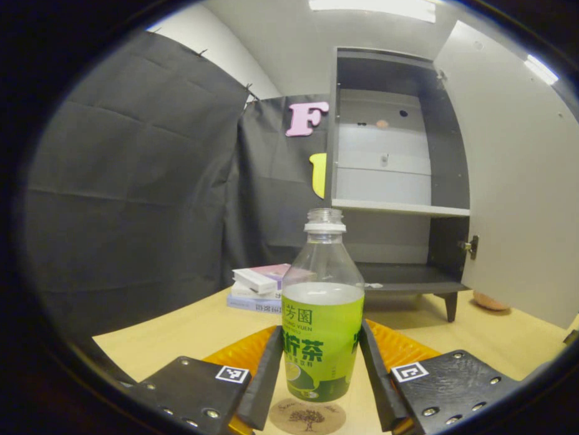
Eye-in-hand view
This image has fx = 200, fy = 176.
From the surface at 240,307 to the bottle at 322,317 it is 529 millimeters.
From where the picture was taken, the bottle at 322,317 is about 100 millimeters away.
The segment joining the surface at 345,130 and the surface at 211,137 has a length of 808 millimeters.
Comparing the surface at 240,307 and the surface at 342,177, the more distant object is the surface at 342,177.
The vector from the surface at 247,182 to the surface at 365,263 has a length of 869 millimeters.
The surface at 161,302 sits 733 millimeters from the camera.
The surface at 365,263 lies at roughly 610 millimeters from the camera.
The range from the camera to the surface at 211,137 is 1068 millimeters.
